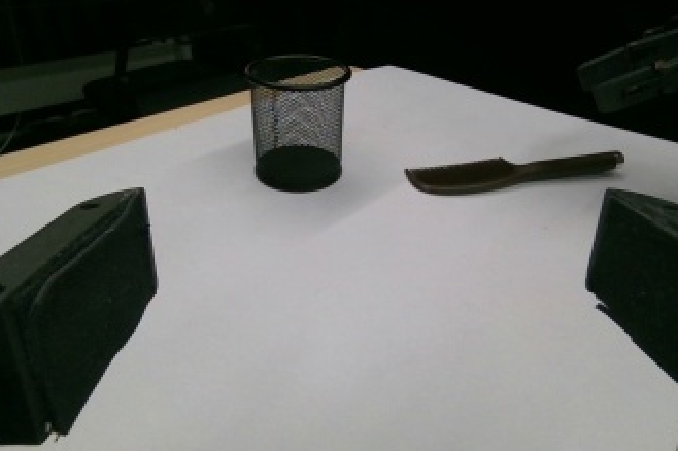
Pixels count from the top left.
After a 90-degree counterclockwise rotation of the image, is the cup positioned below or above the comb? below
Suppose a robot labels objects in order along a horizontal pass, and the comb gets an earlier label than the cup. Did it start at the left or right? right
